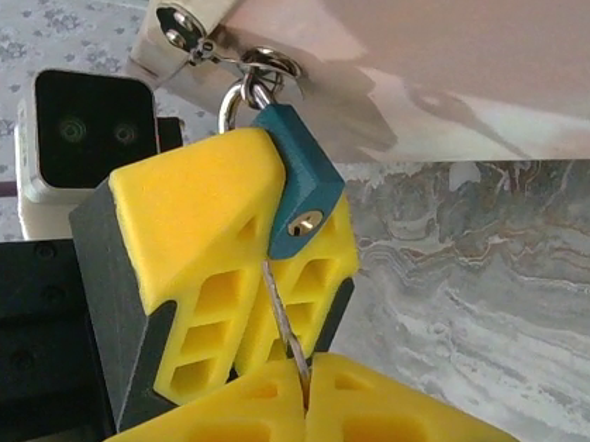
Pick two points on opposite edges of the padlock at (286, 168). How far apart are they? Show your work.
Real size ≈ 3.9 cm
Edge pixels: (253, 79), (312, 236)
Size in pixels = √((312 - 253)² + (236 - 79)²) = 168 px
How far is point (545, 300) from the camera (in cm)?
18.9
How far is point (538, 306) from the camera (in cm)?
19.1
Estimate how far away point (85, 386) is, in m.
0.14
